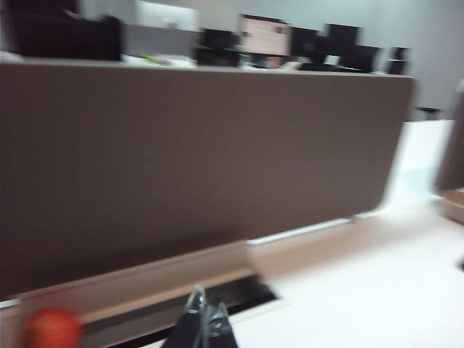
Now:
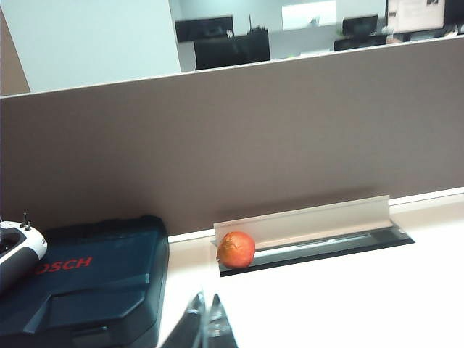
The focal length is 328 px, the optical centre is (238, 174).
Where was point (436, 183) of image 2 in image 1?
[294, 221]
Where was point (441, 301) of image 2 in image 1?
out of view
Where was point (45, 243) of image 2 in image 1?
out of view
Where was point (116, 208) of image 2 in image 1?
out of view
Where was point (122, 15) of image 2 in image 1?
out of view
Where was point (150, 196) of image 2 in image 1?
out of view
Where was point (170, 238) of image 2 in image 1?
out of view
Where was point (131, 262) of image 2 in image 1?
out of view
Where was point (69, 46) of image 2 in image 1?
out of view
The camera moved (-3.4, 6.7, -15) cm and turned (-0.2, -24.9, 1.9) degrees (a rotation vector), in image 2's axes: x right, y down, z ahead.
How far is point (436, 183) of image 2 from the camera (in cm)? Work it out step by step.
Same point in image 1: (294, 221)
Lens distortion: small
Corrected for the turn = (294, 221) rotated by (0.2, 24.9, -1.9) degrees = (466, 224)
Parallax in y = 224 - 183 = 41 px
Pixels from centre = 224 - 174 = 50 px
Depth = (focal length × move down - pixels from centre × move ahead) / parallax = (328 × 6.7 - 50 × (-15)) / 41 = (2197.6 - (-750)) / 41 = 2947.6 / 41 = 71.9 cm
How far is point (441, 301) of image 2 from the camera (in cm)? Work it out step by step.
Same point in image 1: out of view, so can't triangulate
Depth by eye ≈ 48.8 cm
